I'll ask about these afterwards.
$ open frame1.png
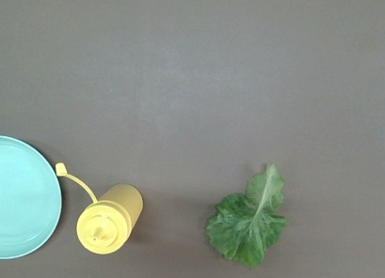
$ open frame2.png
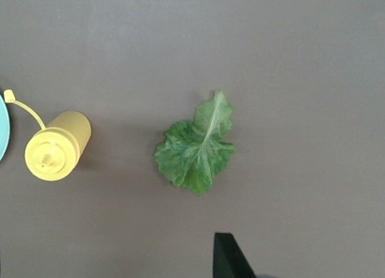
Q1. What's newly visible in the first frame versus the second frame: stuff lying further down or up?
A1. Up

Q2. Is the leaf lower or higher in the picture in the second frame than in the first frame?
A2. Higher

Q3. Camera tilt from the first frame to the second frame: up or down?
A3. Down

